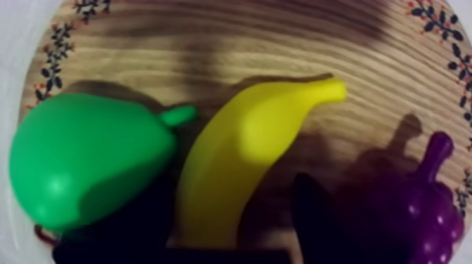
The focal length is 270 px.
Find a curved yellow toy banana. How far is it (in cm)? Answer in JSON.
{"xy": [246, 147], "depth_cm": 10.3}
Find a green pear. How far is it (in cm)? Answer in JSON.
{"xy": [85, 161], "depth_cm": 9.0}
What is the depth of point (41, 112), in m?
0.089
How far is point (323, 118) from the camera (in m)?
0.133
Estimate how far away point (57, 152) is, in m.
0.084
